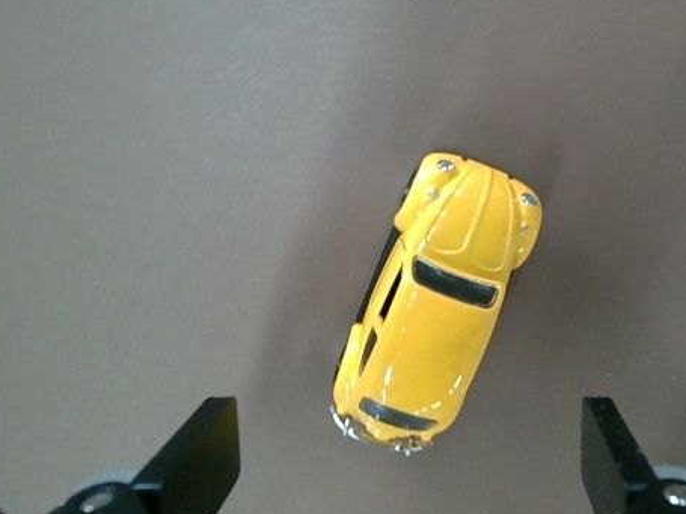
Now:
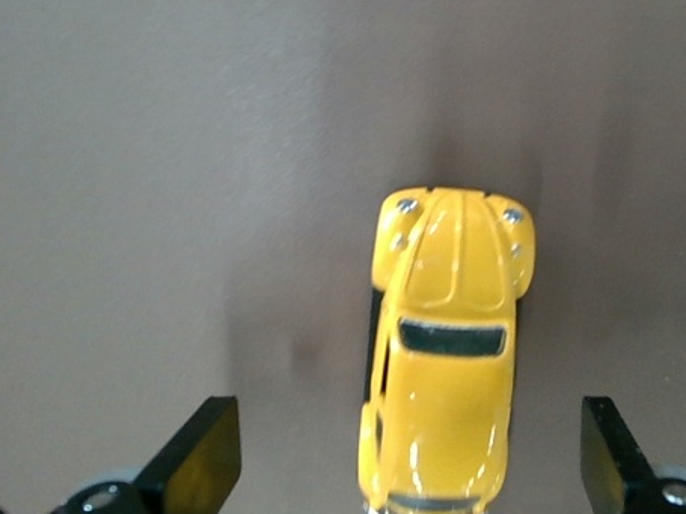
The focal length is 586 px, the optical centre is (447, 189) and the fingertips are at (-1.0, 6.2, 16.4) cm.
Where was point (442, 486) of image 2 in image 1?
[403, 405]
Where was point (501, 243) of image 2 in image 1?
[514, 219]
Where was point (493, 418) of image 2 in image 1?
[464, 363]
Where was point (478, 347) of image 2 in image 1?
[473, 297]
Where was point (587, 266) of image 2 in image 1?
[573, 261]
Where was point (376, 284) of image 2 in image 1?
[396, 224]
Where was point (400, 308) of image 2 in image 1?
[417, 248]
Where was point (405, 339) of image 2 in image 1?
[416, 274]
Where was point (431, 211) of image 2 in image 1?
[464, 177]
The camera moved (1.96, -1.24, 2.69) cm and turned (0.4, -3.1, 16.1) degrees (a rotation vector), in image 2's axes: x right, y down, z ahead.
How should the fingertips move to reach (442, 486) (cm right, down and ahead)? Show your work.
In image 1: (403, 405)
Lens distortion: small
With the camera's turn undone = (403, 405) rotated by (-0.4, 3.1, -16.1) degrees = (497, 409)
Shift in y = 409 - 486 = -77 px
Pixels from centre = 409 - 189 = 220 px
Depth = (focal length · move down - pixels from centre · move ahead) / shift = (586 · (-1.24) - 220 · 2.69) / (-77) = (-726.64 - 591.8) / (-77) = -1318.44 / (-77) = 17.1 cm
Right of the camera = (x - centre x) · depth / focal length = (442 - 447) · 17.1 / 586 = -0.1 cm
Down from the camera = (y - centre y) · depth / focal length = (486 - 189) · 17.1 / 586 = 8.7 cm
From the fingertips = (right, down, depth) - fingertips = (-0.1, 8.7, 17.1) - (-1.0, 6.2, 16.4) = (0.9, 2.5, 0.7) cm
Between the fingers? no
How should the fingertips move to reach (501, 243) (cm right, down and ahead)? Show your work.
In image 1: (514, 219)
Lens distortion: small
With the camera's turn undone = (514, 219) rotated by (-0.4, 3.1, -16.1) degrees = (552, 199)
Shift in x = 552 - 501 = 51 px
Pixels from centre = 552 - 447 = 105 px
Depth = (focal length · move right - pixels from centre · move ahead) / shift = (586 · 1.96 - 105 · 2.69) / 51 = (1148.56 - 282.45) / 51 = 866.11 / 51 = 17.0 cm
Right of the camera = (x - centre x) · depth / focal length = (501 - 447) · 17.0 / 586 = 1.6 cm
Down from the camera = (y - centre y) · depth / focal length = (243 - 189) · 17.0 / 586 = 1.6 cm
From the fingertips = (right, down, depth) - fingertips = (1.6, 1.6, 17.0) - (-1.0, 6.2, 16.4) = (2.6, -4.6, 0.6) cm
Between the fingers? no
